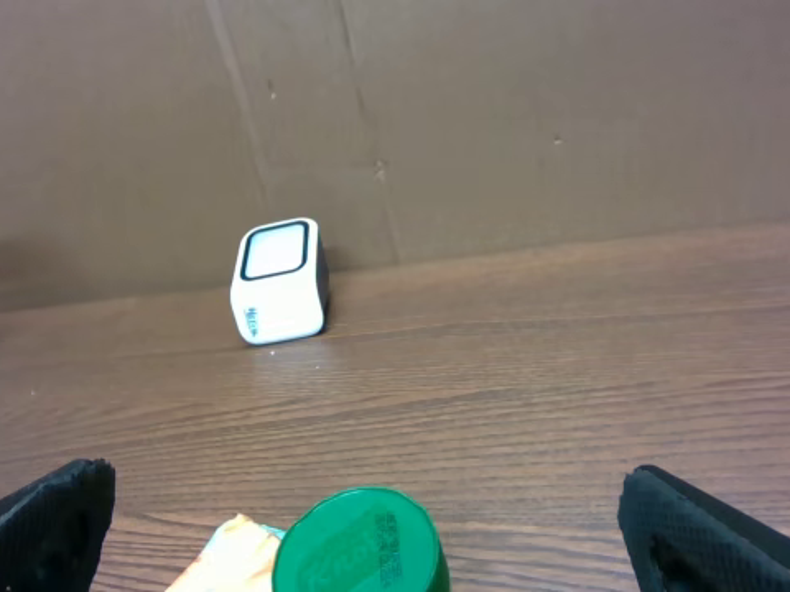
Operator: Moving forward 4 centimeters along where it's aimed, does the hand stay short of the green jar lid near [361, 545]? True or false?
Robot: true
